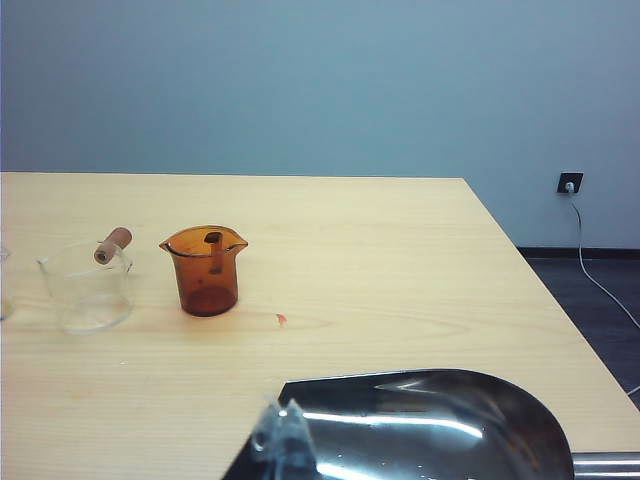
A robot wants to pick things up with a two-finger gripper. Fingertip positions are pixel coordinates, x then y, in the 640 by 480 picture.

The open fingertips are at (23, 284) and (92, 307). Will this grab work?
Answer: Yes

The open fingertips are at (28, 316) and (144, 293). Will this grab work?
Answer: No

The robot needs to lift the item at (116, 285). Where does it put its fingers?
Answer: [[36, 288], [142, 270]]

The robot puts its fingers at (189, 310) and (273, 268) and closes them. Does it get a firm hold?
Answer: No

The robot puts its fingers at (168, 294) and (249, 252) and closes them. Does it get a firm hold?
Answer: Yes

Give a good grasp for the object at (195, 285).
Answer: [[153, 276], [258, 262]]

